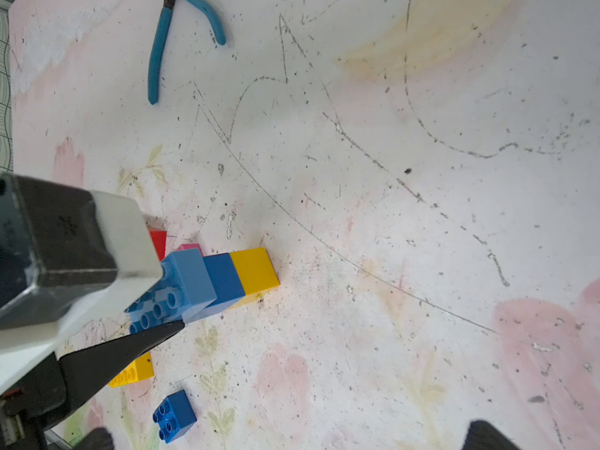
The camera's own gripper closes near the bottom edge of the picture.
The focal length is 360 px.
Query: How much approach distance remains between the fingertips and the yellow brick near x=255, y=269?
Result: 169 millimetres.
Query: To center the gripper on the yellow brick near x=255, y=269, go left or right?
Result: Left.
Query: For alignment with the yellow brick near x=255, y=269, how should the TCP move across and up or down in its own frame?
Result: 24 millimetres left, 51 millimetres down.
